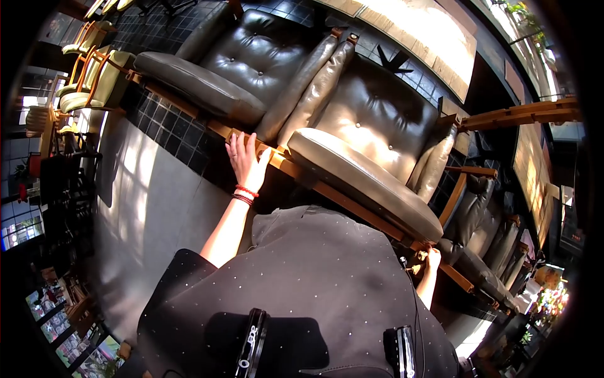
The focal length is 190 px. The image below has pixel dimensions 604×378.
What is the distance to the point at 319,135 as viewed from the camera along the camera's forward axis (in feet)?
1.48

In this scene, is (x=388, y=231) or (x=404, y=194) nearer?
(x=404, y=194)

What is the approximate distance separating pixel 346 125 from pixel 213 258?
763 mm

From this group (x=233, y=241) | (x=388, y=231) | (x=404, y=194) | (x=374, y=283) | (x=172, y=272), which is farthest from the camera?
(x=388, y=231)

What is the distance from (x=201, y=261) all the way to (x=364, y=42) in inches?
68.35

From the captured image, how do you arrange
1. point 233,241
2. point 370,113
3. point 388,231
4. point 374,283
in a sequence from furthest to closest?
point 370,113 > point 388,231 > point 233,241 > point 374,283

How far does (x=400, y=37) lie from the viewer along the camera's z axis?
55.0 centimetres

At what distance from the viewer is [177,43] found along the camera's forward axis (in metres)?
1.26

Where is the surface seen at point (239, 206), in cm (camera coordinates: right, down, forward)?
(-12.4, 4.6, 42.2)

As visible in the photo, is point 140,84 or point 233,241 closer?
point 233,241

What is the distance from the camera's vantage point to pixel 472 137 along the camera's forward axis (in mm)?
1227

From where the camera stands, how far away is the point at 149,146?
1.29m

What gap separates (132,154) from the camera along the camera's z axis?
128.9 cm

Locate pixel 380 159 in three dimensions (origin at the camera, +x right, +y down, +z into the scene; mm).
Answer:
(410, -128, 855)

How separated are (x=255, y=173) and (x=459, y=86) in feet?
3.21

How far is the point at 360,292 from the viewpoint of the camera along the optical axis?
7.34 inches

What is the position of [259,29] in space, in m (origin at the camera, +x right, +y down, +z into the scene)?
(-0.193, -0.882, 0.813)

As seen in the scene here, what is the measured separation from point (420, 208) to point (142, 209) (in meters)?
1.96

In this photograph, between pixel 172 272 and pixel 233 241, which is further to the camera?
pixel 233 241

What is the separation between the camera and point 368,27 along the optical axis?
112.6 cm

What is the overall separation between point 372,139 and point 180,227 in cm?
154.9

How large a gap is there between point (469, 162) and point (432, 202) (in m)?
0.62

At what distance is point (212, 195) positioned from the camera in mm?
1364
